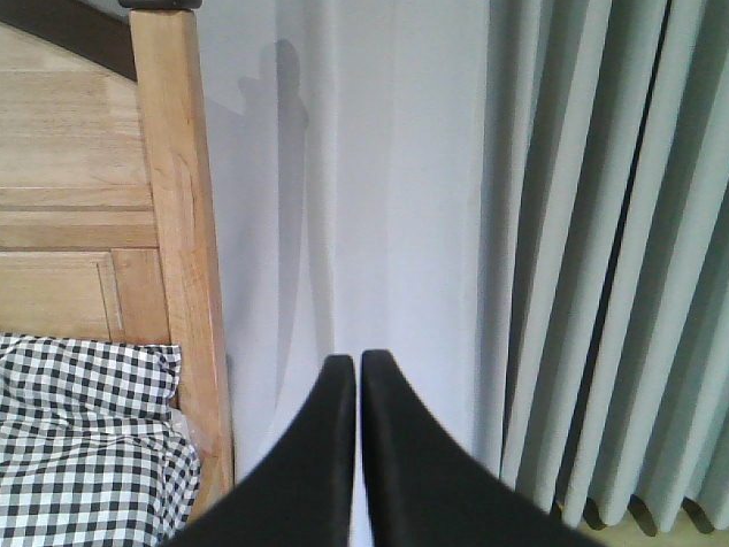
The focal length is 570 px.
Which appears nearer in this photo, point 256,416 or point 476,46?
point 476,46

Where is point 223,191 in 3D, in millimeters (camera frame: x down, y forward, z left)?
(-123, 842, 210)

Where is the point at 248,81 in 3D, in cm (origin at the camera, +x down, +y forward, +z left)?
(-27.0, 78.7, 16.2)

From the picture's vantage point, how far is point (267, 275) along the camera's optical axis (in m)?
0.892

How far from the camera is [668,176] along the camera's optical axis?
3.245 ft

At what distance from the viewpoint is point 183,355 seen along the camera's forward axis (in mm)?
772

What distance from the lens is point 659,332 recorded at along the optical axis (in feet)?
3.478

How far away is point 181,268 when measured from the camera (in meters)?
0.730

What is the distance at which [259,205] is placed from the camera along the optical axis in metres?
0.852

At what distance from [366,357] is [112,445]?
65.4 centimetres

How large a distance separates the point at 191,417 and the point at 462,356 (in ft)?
1.377

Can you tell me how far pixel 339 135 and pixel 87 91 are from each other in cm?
32.0

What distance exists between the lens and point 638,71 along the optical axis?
0.862 meters

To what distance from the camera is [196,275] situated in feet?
2.403

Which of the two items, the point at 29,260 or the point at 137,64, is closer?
the point at 137,64

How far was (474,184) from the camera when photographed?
0.827 metres

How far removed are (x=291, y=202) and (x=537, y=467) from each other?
76.1 cm

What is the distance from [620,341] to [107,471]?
851 millimetres

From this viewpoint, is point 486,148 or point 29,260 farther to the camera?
point 486,148

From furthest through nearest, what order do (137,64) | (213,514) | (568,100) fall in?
(568,100), (137,64), (213,514)

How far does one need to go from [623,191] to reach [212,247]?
0.654m

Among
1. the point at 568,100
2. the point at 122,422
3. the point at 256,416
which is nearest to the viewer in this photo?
the point at 122,422

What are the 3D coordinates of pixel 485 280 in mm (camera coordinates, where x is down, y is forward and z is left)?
(12, 984, -208)
